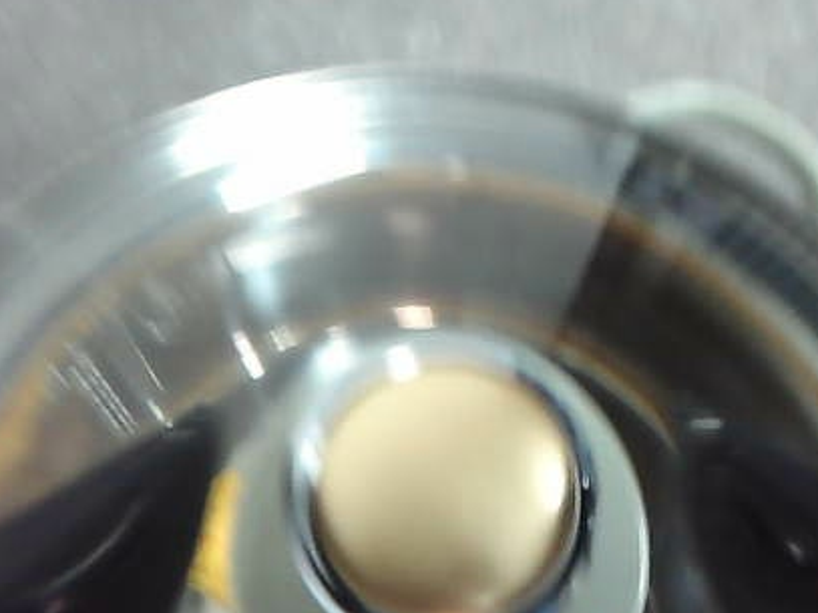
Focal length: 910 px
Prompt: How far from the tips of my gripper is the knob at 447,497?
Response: 0.4in

